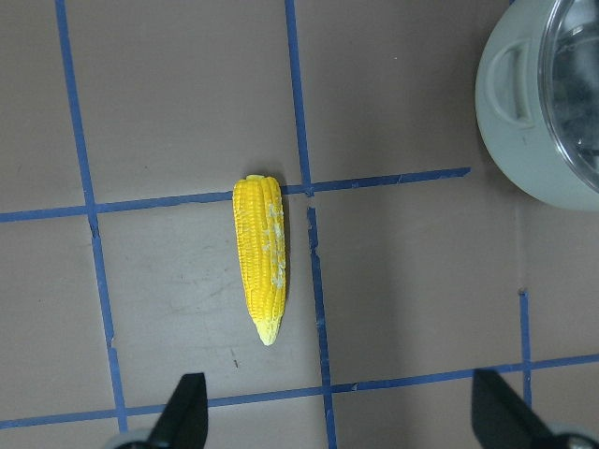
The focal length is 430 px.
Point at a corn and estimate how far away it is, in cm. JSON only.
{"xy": [256, 194], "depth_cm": 44.5}
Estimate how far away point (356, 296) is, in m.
0.507
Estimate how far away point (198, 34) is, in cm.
46.5
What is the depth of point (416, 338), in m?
0.514
